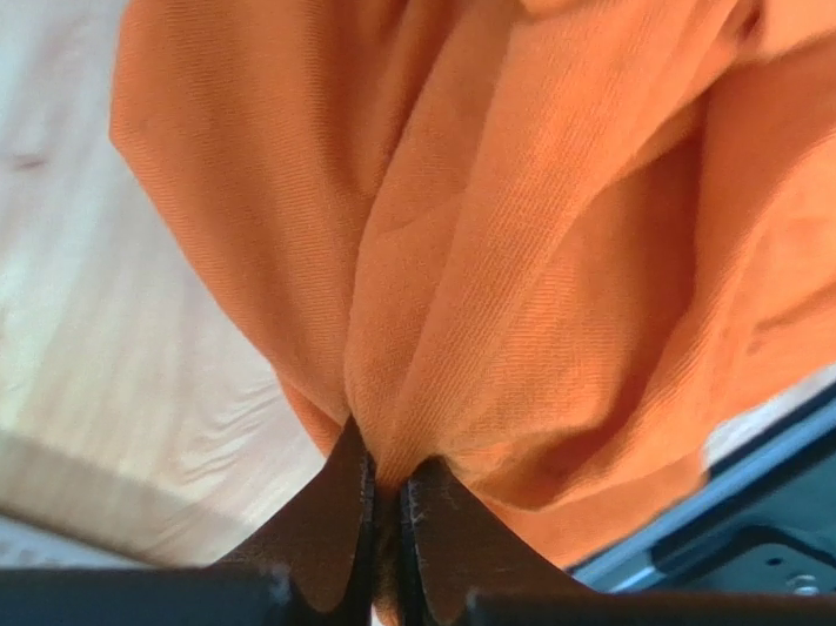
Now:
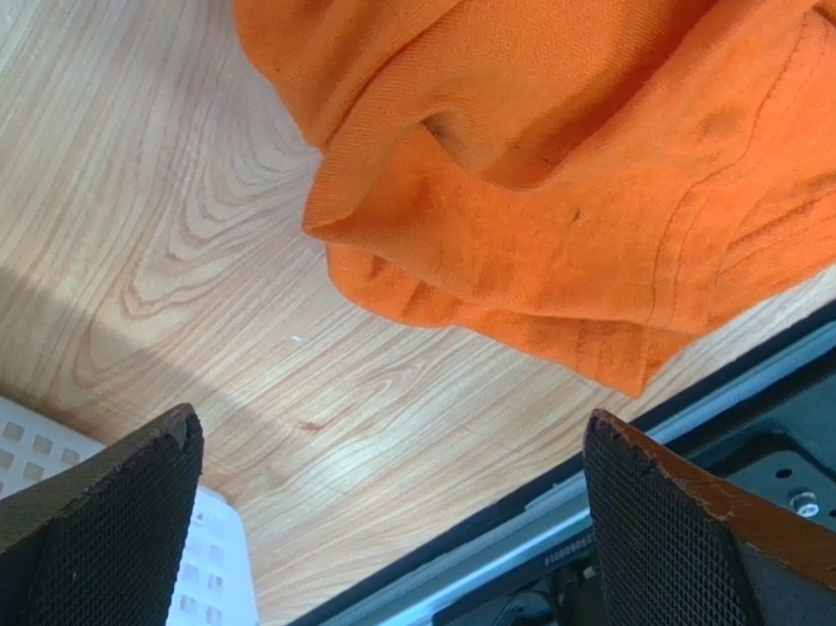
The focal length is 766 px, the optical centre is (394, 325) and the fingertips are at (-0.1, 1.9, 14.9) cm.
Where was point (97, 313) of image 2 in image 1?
[152, 481]
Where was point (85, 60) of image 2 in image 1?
[109, 318]
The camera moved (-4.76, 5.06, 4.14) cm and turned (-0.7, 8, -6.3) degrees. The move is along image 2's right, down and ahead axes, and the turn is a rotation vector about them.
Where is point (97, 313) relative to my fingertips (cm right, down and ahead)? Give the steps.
Same point in image 1: (152, 481)
Lens distortion: small
Without the rotation = (152, 481) rotated by (0.7, -8, 6.3) degrees = (13, 445)
Disparity in y = 445 - 313 = 132 px
Pixels from centre = 445 - 325 = 120 px
Depth = (focal length * move down - pixels from centre * move ahead) / disparity = (766 * 5.06 - 120 * 4.14) / 132 = (3875.96 - 496.8) / 132 = 3379.16 / 132 = 25.6 cm
Right of the camera = (x - centre x) * depth / focal length = (97 - 394) * 25.6 / 766 = -9.9 cm
Down from the camera = (y - centre y) * depth / focal length = (313 - 325) * 25.6 / 766 = -0.4 cm
Offset = (right, down, depth) - fingertips = (-9.9, -0.4, 25.6) - (-0.1, 1.9, 14.9) = (-9.8, -2.3, 10.7) cm
Would closing now pinch that exact spot? no
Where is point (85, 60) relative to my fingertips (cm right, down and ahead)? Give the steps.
Same point in image 1: (109, 318)
Lens distortion: small
Without the rotation = (109, 318) rotated by (0.7, -8, 6.3) degrees = (-17, 268)
Disparity in y = 268 - 60 = 208 px
Pixels from centre = 268 - 325 = -57 px
Depth = (focal length * move down - pixels from centre * move ahead) / disparity = (766 * 5.06 - (-57) * 4.14) / 208 = (3875.96 - (-235.98)) / 208 = 4111.94 / 208 = 19.8 cm
Right of the camera = (x - centre x) * depth / focal length = (85 - 394) * 19.8 / 766 = -8.0 cm
Down from the camera = (y - centre y) * depth / focal length = (60 - 325) * 19.8 / 766 = -6.8 cm
Offset = (right, down, depth) - fingertips = (-8.0, -6.8, 19.8) - (-0.1, 1.9, 14.9) = (-7.9, -8.7, 4.9) cm
Would closing now pinch that exact spot? no
